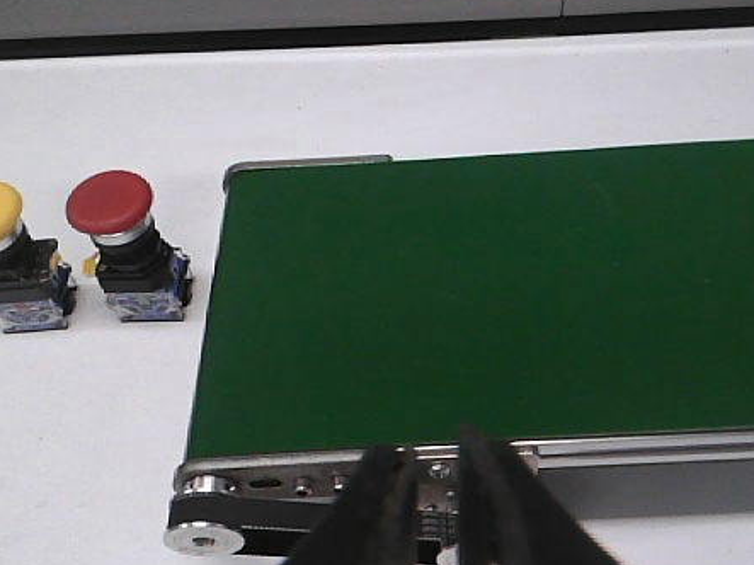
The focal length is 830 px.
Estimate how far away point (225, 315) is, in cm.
34.5
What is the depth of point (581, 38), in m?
0.560
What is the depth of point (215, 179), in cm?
49.2
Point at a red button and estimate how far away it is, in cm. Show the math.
Location: (113, 201)
Opposite edges: (67, 202), (150, 202)
Apparent span = 150 − 67 = 83 px
Physical span ≈ 3.7 cm
Depth = focal length × physical span / apparent span = 830 × 3.7 / 83 = 37.0 cm
